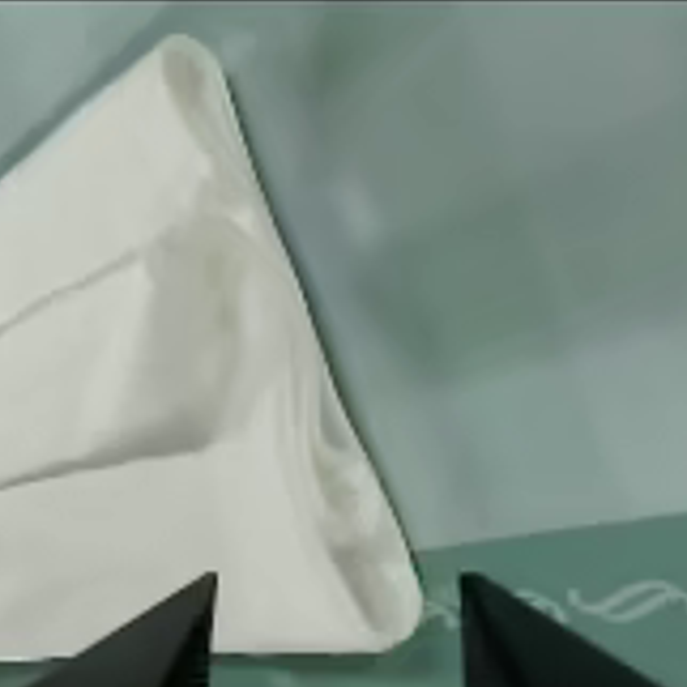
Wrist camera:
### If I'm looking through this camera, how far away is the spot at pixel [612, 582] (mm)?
Depth: 232 mm.

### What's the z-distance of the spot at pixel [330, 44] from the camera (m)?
The camera is 0.247 m from the spot at pixel [330, 44].

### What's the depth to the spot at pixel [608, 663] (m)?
Approximately 0.147 m.

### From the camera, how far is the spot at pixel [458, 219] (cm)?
23.7 cm, roughly.

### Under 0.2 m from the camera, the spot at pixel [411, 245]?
No.

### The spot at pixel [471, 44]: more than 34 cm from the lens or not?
No.

